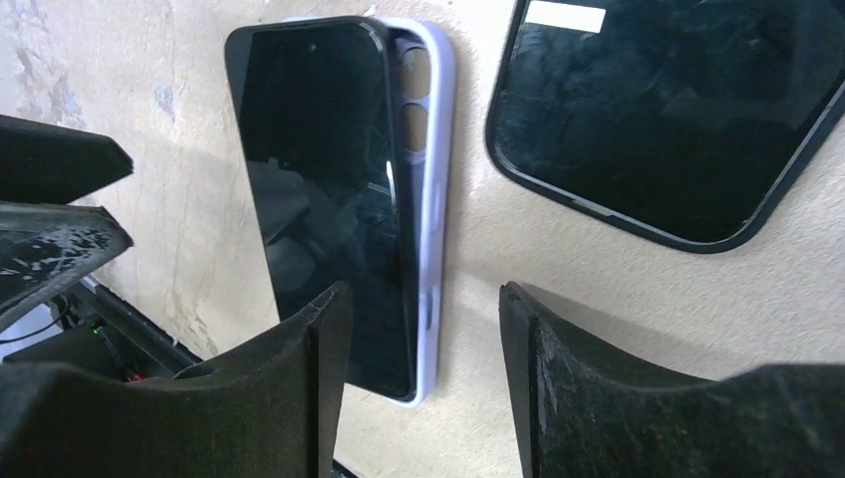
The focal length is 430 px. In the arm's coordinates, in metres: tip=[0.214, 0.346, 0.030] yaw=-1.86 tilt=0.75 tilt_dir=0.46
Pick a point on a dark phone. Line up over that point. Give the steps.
Dark phone: pixel (312, 69)
Where the gripper would land: (442, 278)
Offset right in the picture ≈ -0.041 m
Offset up in the picture ≈ 0.071 m
Picture right, in the arm's axes = (cos(yaw), sin(yaw)) = (cos(-1.86), sin(-1.86)) = (-0.285, -0.958)
Picture up, in the arm's axes = (-sin(yaw), cos(yaw)) = (0.958, -0.285)
Move = offset right · picture right + offset up · picture up = -0.041 · (-0.285, -0.958) + 0.071 · (0.958, -0.285) = (0.080, 0.019) m
Target = tip + move = (0.214, 0.346) + (0.080, 0.019) = (0.294, 0.365) m
Length of the move = √(0.080² + 0.019²) = 0.082 m
Lined up before moving (within 0.02 m)? 0.082 ≥ 0.02, so no
